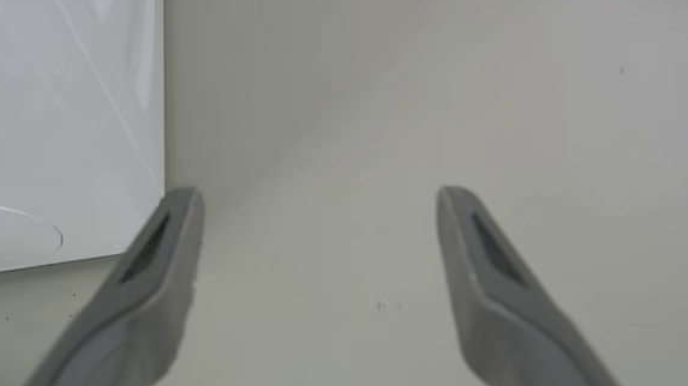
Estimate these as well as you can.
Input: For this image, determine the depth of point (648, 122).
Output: 54.2cm
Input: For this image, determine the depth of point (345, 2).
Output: 63.0cm
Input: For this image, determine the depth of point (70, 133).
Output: 31.5cm
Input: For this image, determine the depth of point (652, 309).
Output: 45.5cm
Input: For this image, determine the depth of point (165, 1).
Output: 64.4cm
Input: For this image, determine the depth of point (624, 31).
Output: 59.7cm
